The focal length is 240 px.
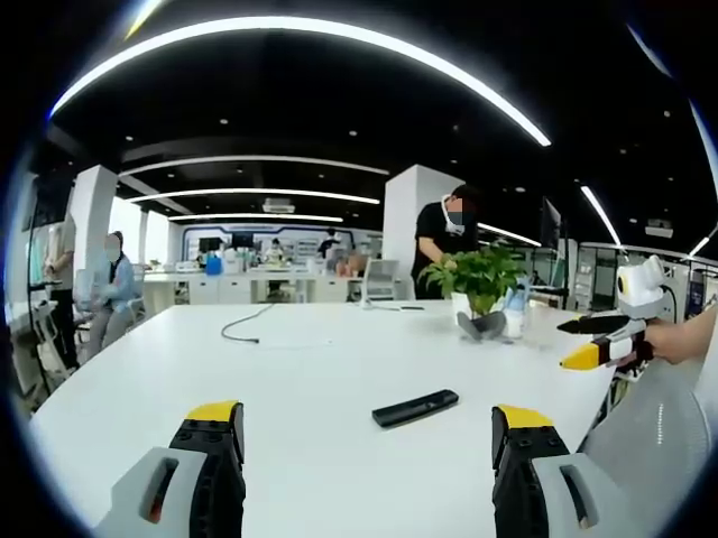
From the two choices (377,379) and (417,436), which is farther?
(377,379)

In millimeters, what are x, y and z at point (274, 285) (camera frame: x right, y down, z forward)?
(-1986, -102, 4596)

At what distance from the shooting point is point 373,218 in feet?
16.730

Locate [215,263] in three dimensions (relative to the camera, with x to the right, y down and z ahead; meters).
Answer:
(-2.061, -0.350, 2.659)

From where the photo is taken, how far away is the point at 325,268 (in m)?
3.223

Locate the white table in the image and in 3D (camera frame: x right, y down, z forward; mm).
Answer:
[304,370], at (-139, 168, 465)

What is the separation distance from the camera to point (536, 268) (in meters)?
5.843

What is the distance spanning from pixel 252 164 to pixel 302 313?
3.276 metres

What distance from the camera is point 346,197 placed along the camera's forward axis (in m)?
4.605

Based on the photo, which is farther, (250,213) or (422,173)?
(250,213)

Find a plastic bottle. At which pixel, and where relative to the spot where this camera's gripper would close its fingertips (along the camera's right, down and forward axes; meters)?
(514, 314), offset (0.472, 0.029, 0.550)

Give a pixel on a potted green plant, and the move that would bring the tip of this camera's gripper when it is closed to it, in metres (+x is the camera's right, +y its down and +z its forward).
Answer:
[480,294], offset (0.373, -0.037, 0.619)

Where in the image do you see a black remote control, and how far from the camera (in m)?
(415,408), 0.331 m

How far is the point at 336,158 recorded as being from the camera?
296.1 centimetres

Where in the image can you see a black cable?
(223,333)

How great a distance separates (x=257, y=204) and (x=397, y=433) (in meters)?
5.544

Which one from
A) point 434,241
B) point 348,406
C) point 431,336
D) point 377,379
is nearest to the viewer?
point 348,406

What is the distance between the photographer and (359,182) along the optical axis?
161.16 inches

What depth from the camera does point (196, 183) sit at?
3150 millimetres

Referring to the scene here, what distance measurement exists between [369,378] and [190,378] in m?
0.370

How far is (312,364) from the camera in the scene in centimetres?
49.1

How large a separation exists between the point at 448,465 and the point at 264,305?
1.030 meters
